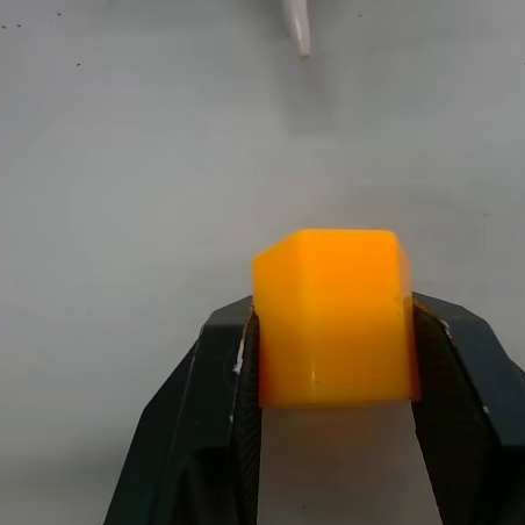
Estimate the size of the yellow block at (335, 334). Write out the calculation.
True size ≈ 3.0 cm
Endpoints: (328, 230), (340, 405)
Apparent size = sqrt((340 - 328)^2 + (405 - 230)^2) = 175 px
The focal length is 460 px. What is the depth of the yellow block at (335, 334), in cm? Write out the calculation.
Distance from the camera = focal length * true size / apparent size = 460 * 3.0 / 175 = 7.9 cm
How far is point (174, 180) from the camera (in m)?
0.112
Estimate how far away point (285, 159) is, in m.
0.115
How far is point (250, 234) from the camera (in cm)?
10.8
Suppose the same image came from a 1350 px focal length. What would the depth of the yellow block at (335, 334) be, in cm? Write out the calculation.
Distance from the camera = focal length * true size / apparent size = 1350 * 3.0 / 175 = 23.1 cm
